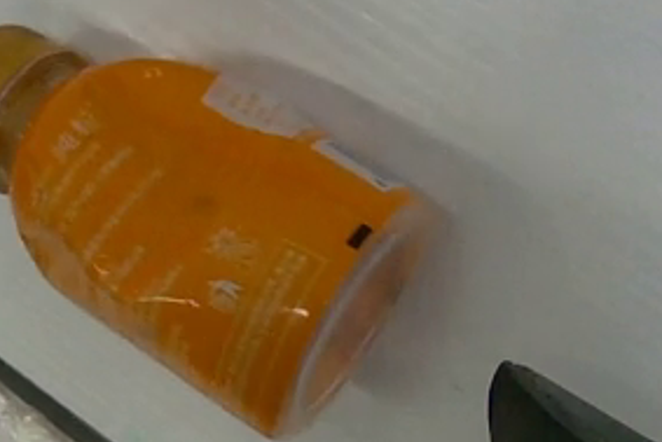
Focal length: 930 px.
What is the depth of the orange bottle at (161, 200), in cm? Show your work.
Physical size ≈ 6.2 cm
Edge pixels: (87, 311), (241, 84)
Apparent size = √((241 - 87)² + (311 - 84)²) = 274 px
Distance from the camera = focal length × physical size / apparent size = 930 × 6.2 / 274 = 21.0 cm
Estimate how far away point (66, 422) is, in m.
0.278
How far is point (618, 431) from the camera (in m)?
0.110
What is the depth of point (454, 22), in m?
0.213
